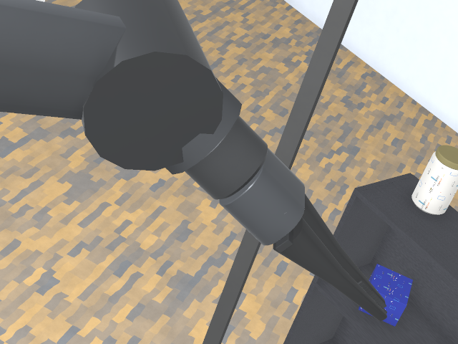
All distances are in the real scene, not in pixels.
pixel (164, 158) to pixel (131, 295) straight line - 1.75 metres.
estimated depth of pixel (189, 193) - 2.77 metres.
Euclidean pixel (189, 193)–pixel (35, 48) - 2.24 metres.
pixel (252, 116) distance from pixel (265, 249) - 0.80 metres.
larger camera distance pixel (164, 158) or pixel (131, 295) - Pixel (131, 295).
